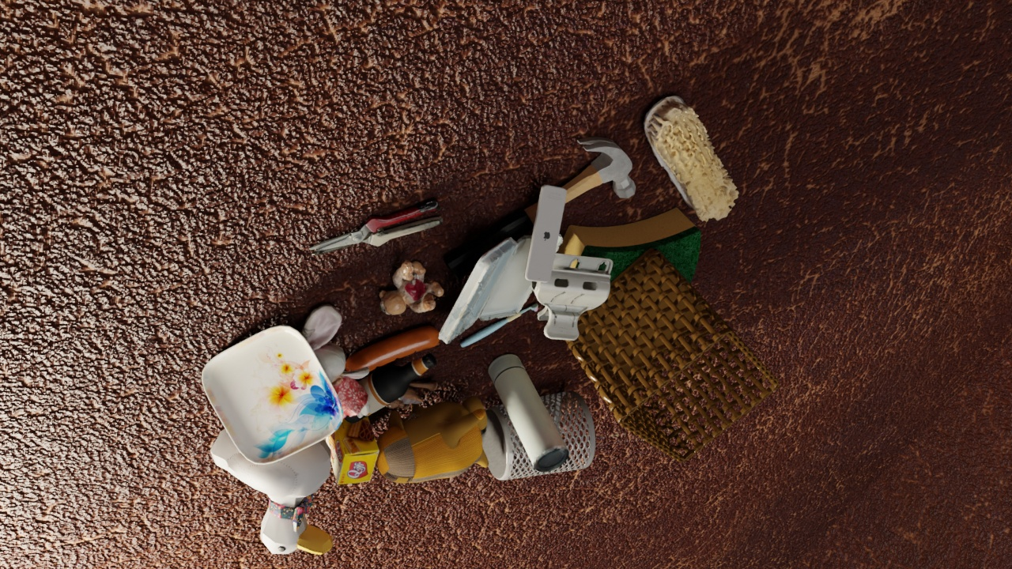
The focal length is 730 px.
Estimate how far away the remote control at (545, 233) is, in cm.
109.9
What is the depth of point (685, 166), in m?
1.16
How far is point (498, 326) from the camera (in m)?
1.28
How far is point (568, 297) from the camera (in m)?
1.13
